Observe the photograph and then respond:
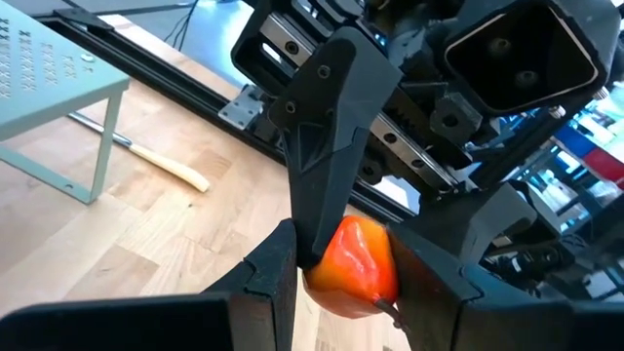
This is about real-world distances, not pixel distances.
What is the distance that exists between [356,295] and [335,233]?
1.9cm

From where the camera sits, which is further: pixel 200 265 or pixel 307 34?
pixel 200 265

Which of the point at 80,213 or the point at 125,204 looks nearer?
the point at 80,213

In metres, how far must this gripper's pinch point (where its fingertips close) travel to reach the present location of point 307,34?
0.083

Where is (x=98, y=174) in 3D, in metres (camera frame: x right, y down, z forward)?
(-0.200, -0.004, 0.289)

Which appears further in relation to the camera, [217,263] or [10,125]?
[217,263]

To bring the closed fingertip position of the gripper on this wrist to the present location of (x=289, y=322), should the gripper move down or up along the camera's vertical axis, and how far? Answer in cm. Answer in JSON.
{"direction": "down", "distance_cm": 1.8}

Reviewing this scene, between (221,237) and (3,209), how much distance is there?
0.600ft

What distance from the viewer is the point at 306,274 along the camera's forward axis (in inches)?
3.74

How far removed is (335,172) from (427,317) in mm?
49

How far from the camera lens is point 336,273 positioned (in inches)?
3.52

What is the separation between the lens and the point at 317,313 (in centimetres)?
35.1

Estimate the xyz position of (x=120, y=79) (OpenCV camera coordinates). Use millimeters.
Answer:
(-152, -78, 245)

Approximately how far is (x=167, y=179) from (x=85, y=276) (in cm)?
13.3

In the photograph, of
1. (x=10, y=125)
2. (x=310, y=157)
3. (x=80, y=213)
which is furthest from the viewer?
(x=80, y=213)

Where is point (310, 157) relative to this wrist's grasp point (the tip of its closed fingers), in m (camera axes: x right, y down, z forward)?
(-0.012, -0.027, 0.003)

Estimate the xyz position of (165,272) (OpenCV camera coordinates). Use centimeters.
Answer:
(-13.9, 8.7, 29.1)

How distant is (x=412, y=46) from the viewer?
0.447ft

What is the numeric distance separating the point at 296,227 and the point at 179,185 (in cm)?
30.4

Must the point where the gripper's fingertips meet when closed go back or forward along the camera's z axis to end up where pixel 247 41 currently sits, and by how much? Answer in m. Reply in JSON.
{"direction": "forward", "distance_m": 0.028}

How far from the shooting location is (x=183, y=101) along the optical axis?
0.463 metres

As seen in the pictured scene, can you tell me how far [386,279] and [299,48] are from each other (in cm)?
9.8

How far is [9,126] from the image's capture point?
0.175 meters

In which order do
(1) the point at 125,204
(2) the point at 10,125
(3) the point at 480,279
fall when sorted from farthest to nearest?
(1) the point at 125,204 → (2) the point at 10,125 → (3) the point at 480,279

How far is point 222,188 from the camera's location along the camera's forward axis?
398 mm

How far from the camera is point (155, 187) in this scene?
345 mm

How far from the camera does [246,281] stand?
0.217 feet
